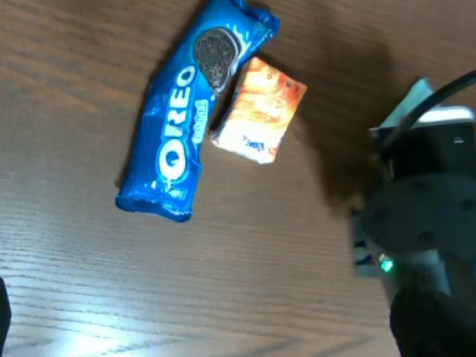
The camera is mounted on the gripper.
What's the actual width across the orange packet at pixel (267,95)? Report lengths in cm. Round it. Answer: Around 5 cm
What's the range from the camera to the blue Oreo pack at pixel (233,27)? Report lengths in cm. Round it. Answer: Around 31 cm
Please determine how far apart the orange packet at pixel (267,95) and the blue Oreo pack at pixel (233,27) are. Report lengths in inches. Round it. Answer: Around 2 in
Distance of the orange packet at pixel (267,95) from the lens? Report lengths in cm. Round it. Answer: Around 32 cm
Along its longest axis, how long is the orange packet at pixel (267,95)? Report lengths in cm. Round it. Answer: Around 7 cm
